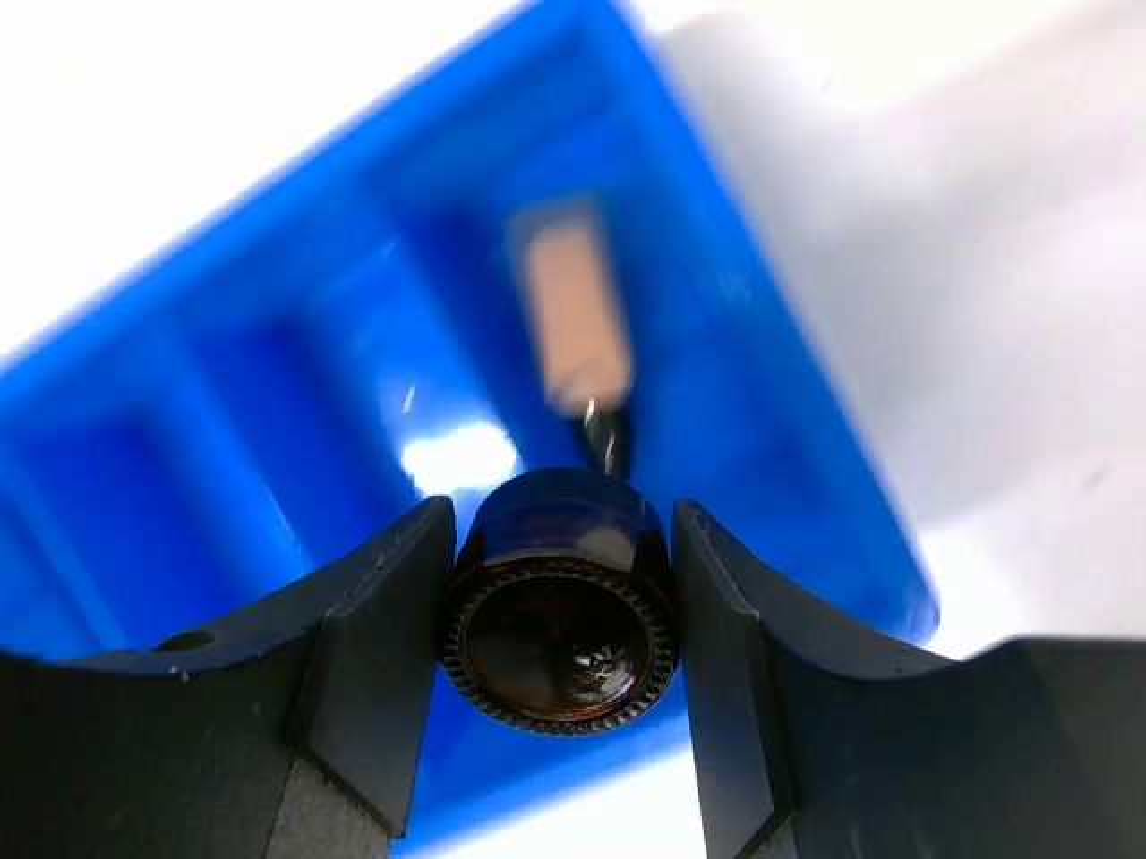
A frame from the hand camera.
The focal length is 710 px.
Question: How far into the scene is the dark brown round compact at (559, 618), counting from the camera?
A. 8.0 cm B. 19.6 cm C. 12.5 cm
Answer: C.

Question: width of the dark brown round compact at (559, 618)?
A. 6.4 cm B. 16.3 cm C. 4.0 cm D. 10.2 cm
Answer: C.

